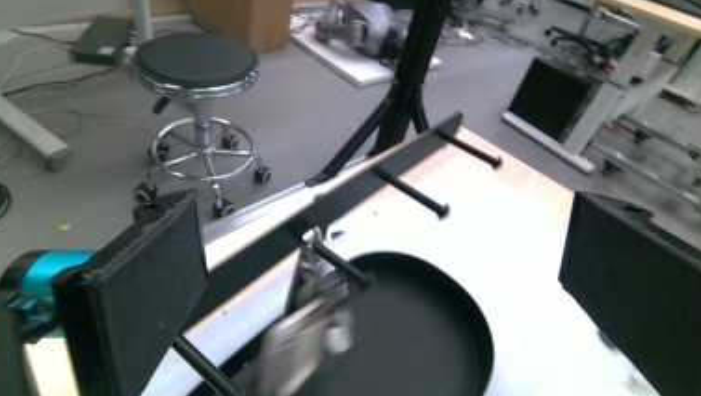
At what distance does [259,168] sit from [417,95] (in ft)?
1.971

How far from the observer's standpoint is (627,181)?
191.9 centimetres

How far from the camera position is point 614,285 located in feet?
0.277

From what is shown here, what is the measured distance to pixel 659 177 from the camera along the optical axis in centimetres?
182.8

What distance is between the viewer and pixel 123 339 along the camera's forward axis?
6.3 centimetres

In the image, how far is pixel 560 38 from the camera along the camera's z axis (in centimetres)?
328.6

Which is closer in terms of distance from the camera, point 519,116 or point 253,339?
point 253,339

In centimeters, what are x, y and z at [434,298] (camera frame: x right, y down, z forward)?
(8.0, 9.6, 39.2)

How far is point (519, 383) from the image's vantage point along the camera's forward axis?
0.355 meters

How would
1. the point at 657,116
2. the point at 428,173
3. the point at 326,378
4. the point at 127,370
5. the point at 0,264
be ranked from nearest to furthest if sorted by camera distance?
1. the point at 127,370
2. the point at 326,378
3. the point at 428,173
4. the point at 0,264
5. the point at 657,116

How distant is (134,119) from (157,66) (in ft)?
2.076

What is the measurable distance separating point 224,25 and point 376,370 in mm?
2248

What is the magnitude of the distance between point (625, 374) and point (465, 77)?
2315 mm

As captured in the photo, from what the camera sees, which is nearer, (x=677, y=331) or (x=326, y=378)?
(x=677, y=331)

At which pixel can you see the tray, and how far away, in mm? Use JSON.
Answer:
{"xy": [432, 337], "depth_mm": 367}

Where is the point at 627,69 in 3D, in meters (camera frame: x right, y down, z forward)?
(1.129, -0.524, 1.643)

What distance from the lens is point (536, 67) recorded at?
1953mm

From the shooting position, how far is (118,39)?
1856 millimetres
